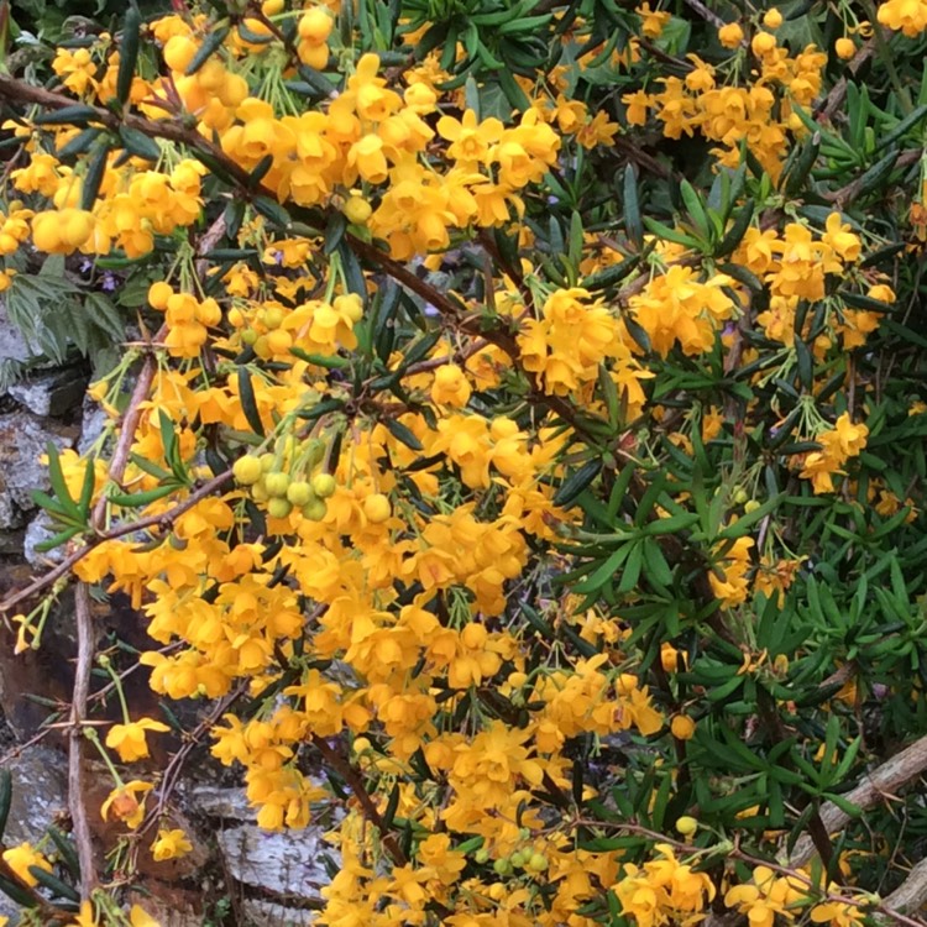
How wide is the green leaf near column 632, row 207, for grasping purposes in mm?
3 millimetres
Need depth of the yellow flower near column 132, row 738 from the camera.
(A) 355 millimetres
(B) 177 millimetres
A
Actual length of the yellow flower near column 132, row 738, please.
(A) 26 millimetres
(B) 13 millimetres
B
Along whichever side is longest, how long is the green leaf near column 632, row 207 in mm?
19 millimetres
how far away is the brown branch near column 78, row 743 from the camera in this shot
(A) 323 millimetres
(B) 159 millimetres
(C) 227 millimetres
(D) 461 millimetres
A
